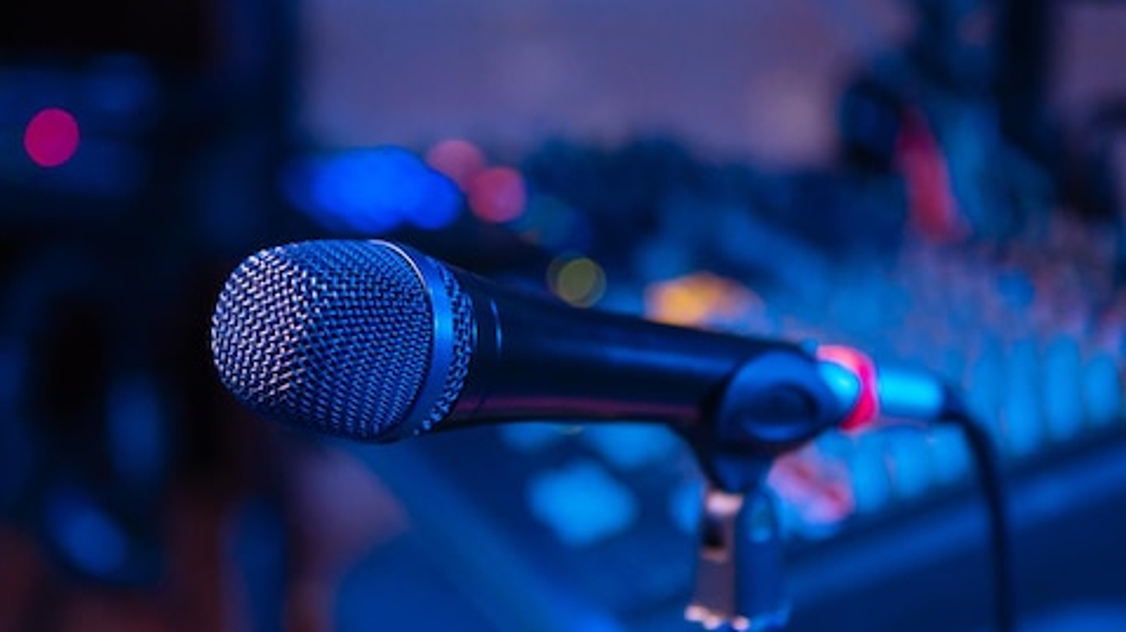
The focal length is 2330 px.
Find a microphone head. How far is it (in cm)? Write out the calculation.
Location: (344, 337)
Endpoints: (215, 323), (473, 351)
Size in the image = sqrt((473 - 215)^2 + (351 - 323)^2) = 260 px
Real size: about 6.3 cm
Depth = focal length * real size / size in the image = 2330 * 6.3 / 260 = 56.5 cm
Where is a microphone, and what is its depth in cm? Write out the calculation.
Location: (499, 358)
Endpoints: (217, 320), (875, 405)
Size in the image = sqrt((875 - 217)^2 + (405 - 320)^2) = 663 px
Real size: about 16.3 cm
Depth = focal length * real size / size in the image = 2330 * 16.3 / 663 = 57.3 cm
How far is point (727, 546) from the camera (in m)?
0.676
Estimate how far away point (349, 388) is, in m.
0.560
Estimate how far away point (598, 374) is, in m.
0.608
